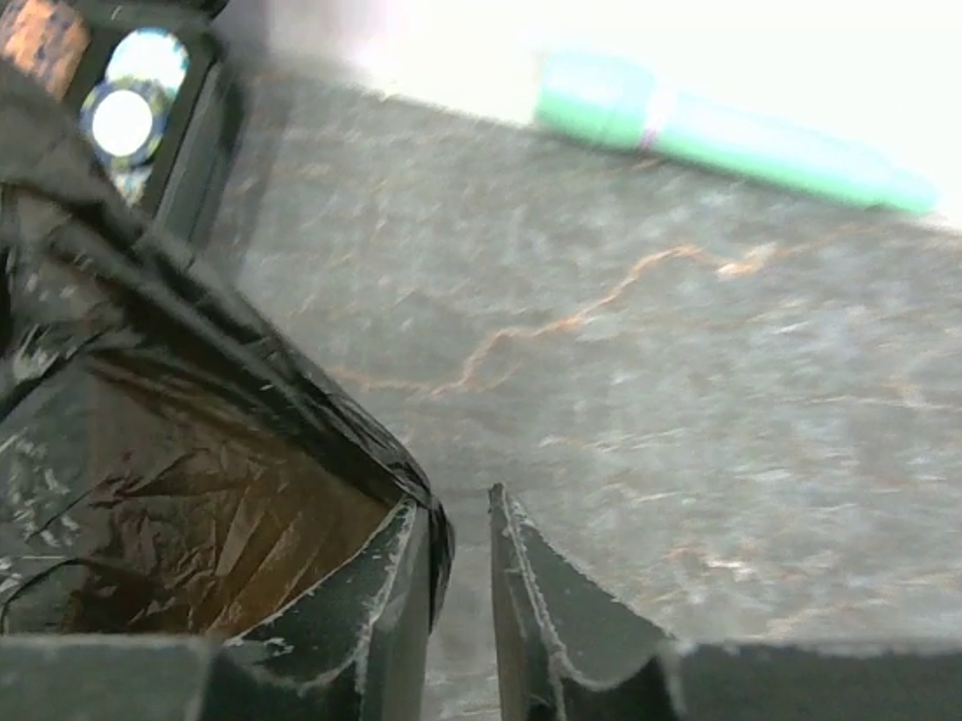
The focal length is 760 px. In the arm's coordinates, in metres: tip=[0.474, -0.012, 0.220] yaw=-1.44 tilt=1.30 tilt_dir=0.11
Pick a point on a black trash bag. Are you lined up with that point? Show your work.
Black trash bag: at (48, 450)
Where the gripper would land if it went straight down: (430, 644)
Offset right in the picture ≈ -0.059 m
Offset up in the picture ≈ -0.008 m (as if seen from straight overhead; perspective puts the point's pixel above the landing spot)
Picture right, in the arm's axes = (cos(yaw), sin(yaw)) = (cos(-1.44), sin(-1.44)) = (0.130, -0.991)
Picture up, in the arm's axes = (-sin(yaw), cos(yaw)) = (0.991, 0.130)
Move = offset right * picture right + offset up * picture up = -0.059 * (0.130, -0.991) + (-0.008) * (0.991, 0.130) = (-0.016, 0.057) m
Goal = tip + move = (0.474, -0.012) + (-0.016, 0.057) = (0.458, 0.045) m
Distance to move = sqrt((-0.016)^2 + 0.057^2) = 0.059 m
Lined up (within 0.02 m)? 0.059 >= 0.02, so no
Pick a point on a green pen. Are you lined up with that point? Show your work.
Green pen: at (609, 104)
Where the gripper would land if it went straight down: (430, 644)
Offset right in the picture ≈ 0.089 m
Offset up in the picture ≈ 0.280 m
Picture right, in the arm's axes = (cos(yaw), sin(yaw)) = (cos(-1.44), sin(-1.44)) = (0.130, -0.991)
Picture up, in the arm's axes = (-sin(yaw), cos(yaw)) = (0.991, 0.130)
Move = offset right * picture right + offset up * picture up = 0.089 * (0.130, -0.991) + 0.280 * (0.991, 0.130) = (0.289, -0.052) m
Goal = tip + move = (0.474, -0.012) + (0.289, -0.052) = (0.763, -0.064) m
Distance to move = sqrt(0.289^2 + (-0.052)^2) = 0.294 m
Lined up (within 0.02 m)? 0.294 >= 0.02, so no
